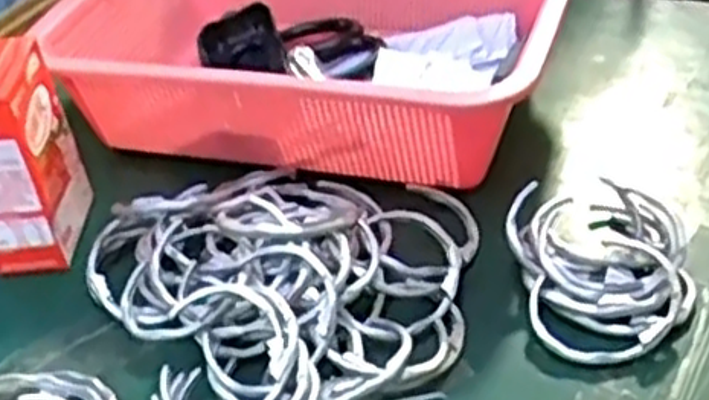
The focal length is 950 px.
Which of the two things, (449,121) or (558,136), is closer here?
(449,121)

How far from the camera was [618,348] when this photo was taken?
0.420 metres

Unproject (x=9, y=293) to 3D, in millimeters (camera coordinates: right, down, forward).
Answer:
(-181, 49, 497)

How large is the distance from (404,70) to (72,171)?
201mm

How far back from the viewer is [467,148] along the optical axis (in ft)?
1.604

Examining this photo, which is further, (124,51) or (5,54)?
(124,51)

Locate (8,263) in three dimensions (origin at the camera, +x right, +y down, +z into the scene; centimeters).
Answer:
(-18.3, 3.3, 50.0)

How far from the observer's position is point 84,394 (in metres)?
0.427

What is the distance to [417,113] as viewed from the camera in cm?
47.2

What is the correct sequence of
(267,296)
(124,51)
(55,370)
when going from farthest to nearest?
(124,51) → (55,370) → (267,296)

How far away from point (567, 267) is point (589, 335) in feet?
0.107

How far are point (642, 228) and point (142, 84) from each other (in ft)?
0.886

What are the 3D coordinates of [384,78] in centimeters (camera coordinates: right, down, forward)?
(1.8, -7.2, 56.4)

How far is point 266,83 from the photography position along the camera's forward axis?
19.06 inches

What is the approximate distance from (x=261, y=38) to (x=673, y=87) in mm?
255

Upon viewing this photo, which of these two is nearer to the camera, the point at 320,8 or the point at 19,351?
the point at 19,351

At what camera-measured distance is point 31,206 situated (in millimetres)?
480

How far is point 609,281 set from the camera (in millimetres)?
437

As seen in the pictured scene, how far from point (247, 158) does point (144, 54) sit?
0.125m

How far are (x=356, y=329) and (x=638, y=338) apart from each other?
123mm

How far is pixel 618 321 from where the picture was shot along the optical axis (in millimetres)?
429

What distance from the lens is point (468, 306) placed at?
453 mm

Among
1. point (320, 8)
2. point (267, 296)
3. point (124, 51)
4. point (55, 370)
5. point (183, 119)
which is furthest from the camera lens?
point (320, 8)
